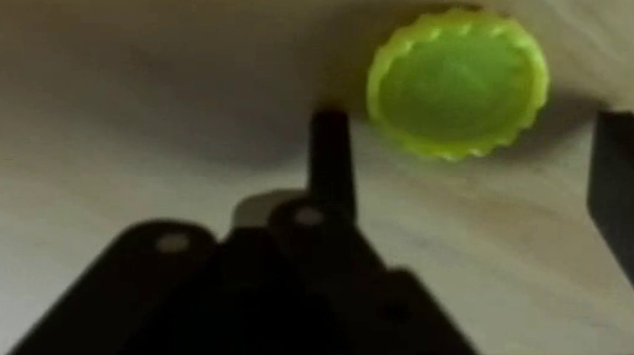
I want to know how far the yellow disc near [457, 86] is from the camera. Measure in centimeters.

Roughly 15.5 centimeters.

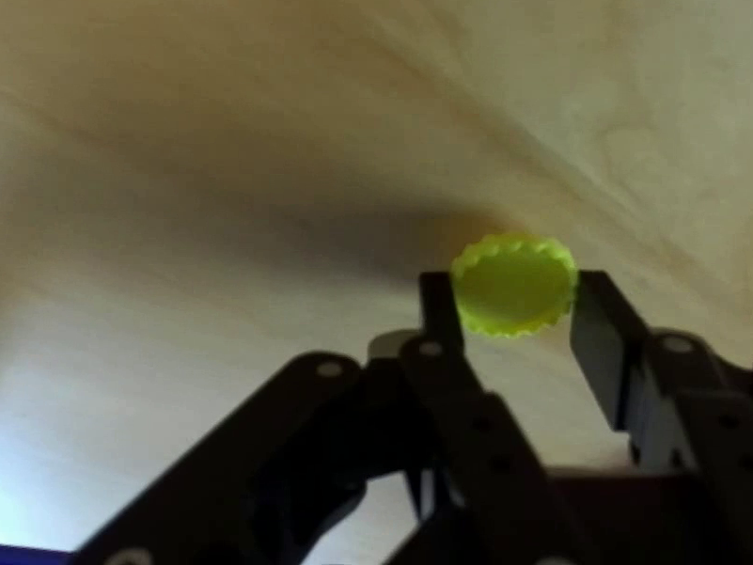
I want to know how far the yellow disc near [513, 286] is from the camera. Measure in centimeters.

Roughly 15.9 centimeters.

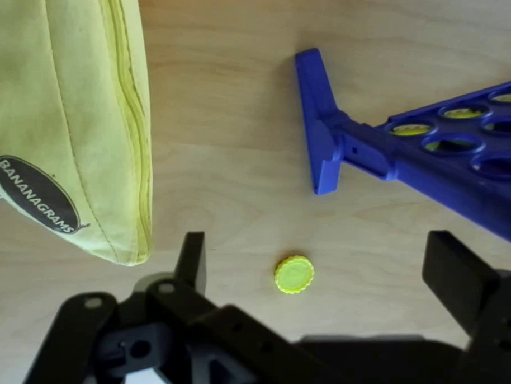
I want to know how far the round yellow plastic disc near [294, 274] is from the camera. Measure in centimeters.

Roughly 31.7 centimeters.

